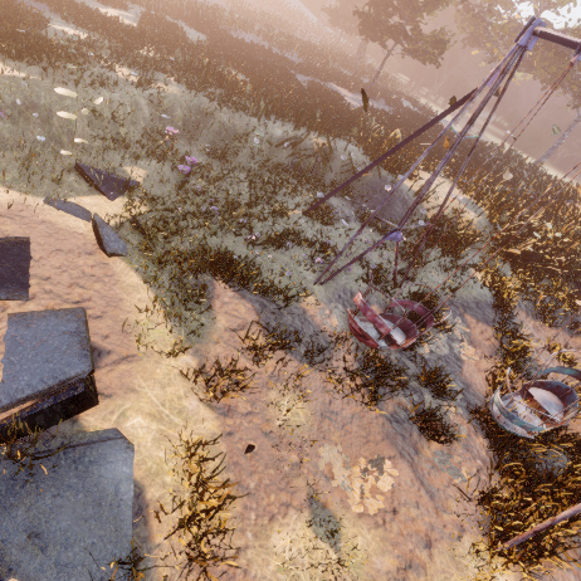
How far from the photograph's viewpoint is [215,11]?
1243 inches

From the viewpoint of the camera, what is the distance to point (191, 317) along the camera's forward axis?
273 inches

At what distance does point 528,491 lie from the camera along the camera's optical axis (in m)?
7.75

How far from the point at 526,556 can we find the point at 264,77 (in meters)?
22.0

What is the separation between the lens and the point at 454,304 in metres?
12.3

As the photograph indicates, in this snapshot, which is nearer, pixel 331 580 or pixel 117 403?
pixel 331 580

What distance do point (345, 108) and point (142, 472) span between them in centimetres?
2214

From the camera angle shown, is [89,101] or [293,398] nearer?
[293,398]

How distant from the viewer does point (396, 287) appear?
1125 cm

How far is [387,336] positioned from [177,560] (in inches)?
260

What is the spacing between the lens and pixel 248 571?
4.64 meters

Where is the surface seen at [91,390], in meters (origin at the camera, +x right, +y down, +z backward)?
(-2.72, 1.36, -5.25)

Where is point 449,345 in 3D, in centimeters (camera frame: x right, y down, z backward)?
(412, 143, -1095)

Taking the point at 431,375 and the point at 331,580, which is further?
the point at 431,375

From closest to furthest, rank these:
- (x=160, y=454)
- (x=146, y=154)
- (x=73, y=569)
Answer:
(x=73, y=569), (x=160, y=454), (x=146, y=154)

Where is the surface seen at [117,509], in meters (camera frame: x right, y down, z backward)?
(-1.99, 2.52, -4.46)

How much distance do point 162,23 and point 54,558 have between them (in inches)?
975

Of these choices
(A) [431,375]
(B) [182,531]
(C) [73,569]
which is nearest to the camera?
(C) [73,569]

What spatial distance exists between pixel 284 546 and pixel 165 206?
25.2 ft

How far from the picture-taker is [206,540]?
456cm

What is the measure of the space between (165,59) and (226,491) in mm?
16375

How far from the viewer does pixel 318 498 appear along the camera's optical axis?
571 cm

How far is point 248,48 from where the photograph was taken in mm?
26474
